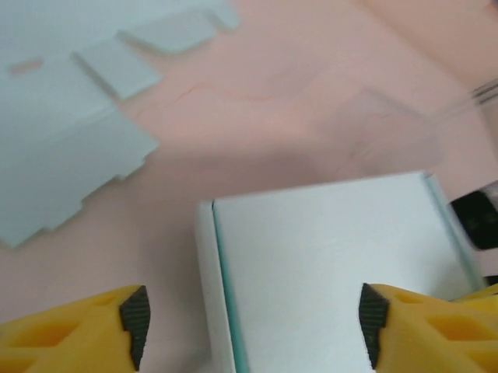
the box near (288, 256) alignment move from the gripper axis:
Right: 1.8 cm / down: 2.8 cm.
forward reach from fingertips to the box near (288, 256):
5.6 cm.
